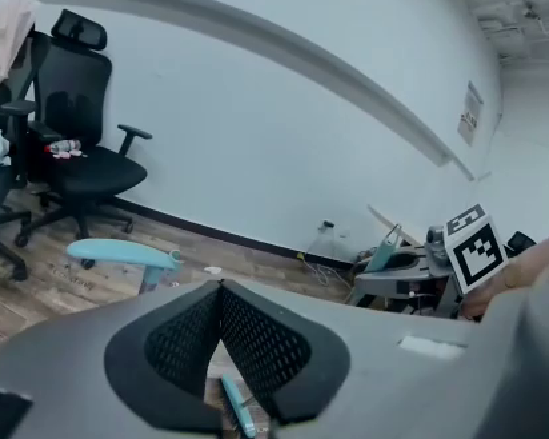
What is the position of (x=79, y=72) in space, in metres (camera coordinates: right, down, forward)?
(-0.994, -0.748, 0.551)

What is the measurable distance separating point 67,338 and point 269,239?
5.428 feet

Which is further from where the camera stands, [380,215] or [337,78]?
[337,78]

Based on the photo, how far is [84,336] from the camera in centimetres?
4.3

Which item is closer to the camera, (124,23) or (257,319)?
(257,319)

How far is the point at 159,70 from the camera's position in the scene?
2.818 ft

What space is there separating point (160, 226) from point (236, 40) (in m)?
1.369

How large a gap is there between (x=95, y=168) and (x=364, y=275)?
1.091 metres

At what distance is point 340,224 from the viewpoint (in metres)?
1.822

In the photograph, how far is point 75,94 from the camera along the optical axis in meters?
0.584

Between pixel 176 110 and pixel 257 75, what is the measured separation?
0.564m

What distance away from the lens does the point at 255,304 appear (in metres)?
0.086

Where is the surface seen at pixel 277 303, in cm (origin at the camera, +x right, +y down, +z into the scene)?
(0.2, 3.7, 9.1)

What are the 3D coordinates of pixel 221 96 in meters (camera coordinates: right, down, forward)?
(-0.296, -0.750, 1.058)

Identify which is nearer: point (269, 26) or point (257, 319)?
point (257, 319)

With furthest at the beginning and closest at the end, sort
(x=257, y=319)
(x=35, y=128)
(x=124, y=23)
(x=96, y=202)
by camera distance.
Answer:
1. (x=96, y=202)
2. (x=124, y=23)
3. (x=35, y=128)
4. (x=257, y=319)

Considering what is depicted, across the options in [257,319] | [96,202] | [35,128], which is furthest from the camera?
[96,202]

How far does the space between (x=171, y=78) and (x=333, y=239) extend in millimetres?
1808

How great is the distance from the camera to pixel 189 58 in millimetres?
882

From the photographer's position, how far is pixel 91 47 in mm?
552

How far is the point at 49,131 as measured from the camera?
382mm

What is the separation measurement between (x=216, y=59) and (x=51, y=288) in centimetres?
150.0

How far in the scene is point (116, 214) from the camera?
99.5cm
